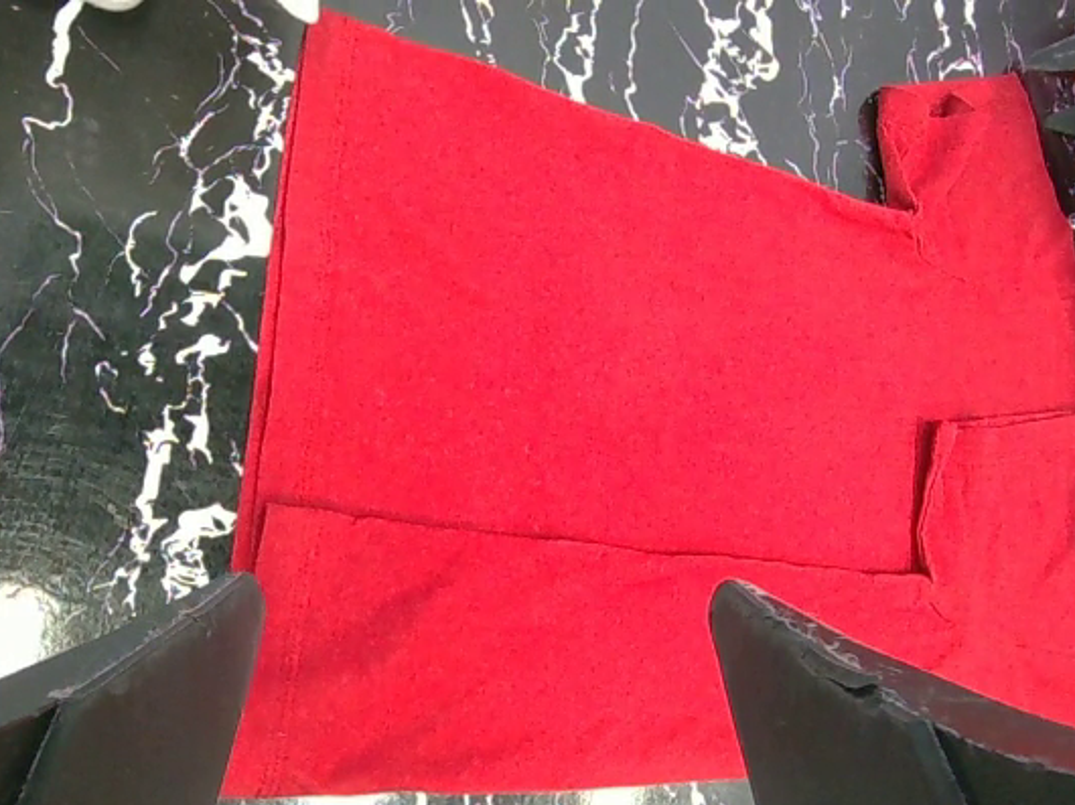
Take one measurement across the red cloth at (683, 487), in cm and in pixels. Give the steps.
Physical span: about 35.9 cm
Endpoints: (683, 142), (683, 777)
Span in pixels = 777 - 142 = 635 px
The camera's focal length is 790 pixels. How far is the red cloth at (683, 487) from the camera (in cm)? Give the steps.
Distance = focal length * physical span / span in pixels = 790 * 35.9 / 635 = 44.7 cm
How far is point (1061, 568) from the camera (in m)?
0.539
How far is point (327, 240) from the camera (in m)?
0.374
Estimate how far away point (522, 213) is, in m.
0.417
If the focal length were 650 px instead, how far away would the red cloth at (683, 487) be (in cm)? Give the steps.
Distance = focal length * physical span / span in pixels = 650 * 35.9 / 635 = 36.7 cm
